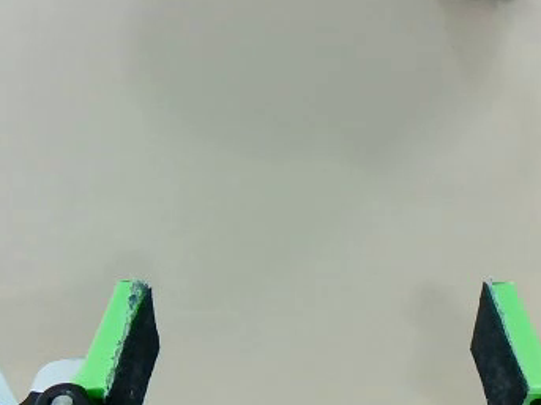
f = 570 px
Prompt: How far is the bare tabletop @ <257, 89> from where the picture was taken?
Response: 31.5 centimetres

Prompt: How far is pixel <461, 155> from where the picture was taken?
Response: 29.5 centimetres

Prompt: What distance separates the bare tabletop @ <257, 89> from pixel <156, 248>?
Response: 10.6 centimetres

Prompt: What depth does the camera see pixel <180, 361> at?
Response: 31.0 centimetres

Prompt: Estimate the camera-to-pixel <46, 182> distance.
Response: 33.1 centimetres

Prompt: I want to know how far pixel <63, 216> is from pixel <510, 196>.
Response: 25.6 centimetres

